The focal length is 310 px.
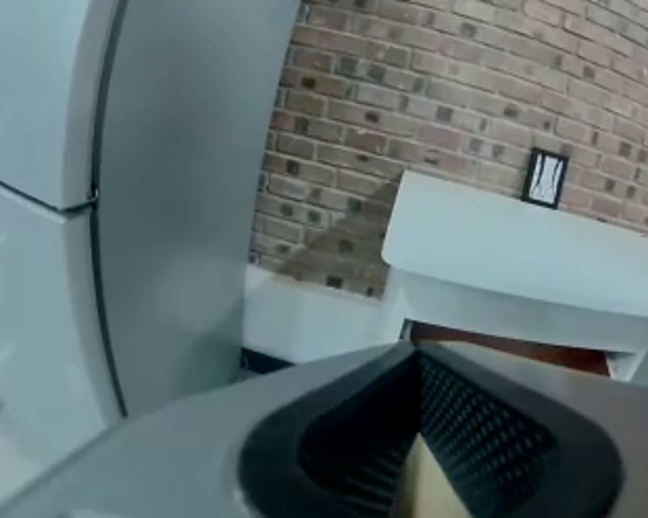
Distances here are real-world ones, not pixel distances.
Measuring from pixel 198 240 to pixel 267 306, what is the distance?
43.5 cm

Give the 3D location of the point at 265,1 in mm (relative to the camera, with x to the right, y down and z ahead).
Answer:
(-143, -487, 497)

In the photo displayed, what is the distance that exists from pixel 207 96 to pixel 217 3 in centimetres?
15.1

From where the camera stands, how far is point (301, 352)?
3.475 ft

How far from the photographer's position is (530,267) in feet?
0.888

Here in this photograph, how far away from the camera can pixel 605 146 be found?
610 millimetres

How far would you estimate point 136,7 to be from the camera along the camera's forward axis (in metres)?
0.277

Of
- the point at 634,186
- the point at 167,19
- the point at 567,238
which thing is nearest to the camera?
the point at 167,19

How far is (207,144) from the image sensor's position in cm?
54.4

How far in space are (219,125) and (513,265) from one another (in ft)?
1.763

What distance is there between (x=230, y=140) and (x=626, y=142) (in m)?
1.044

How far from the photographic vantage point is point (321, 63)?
0.728 m

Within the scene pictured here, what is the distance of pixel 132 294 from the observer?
0.480 m

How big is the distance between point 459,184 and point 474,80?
28.2 cm

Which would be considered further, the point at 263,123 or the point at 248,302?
the point at 248,302

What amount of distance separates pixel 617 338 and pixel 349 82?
0.780 metres

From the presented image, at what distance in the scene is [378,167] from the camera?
0.796 meters

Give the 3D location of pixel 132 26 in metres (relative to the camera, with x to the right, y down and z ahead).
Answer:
(-0.236, -0.245, 0.288)

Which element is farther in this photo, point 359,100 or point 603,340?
point 359,100

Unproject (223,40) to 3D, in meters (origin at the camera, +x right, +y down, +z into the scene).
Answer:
(-0.186, -0.349, 0.453)

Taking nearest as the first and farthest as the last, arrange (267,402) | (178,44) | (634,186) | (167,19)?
(267,402)
(167,19)
(178,44)
(634,186)

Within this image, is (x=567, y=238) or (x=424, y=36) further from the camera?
(x=424, y=36)

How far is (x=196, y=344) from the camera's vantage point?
750mm
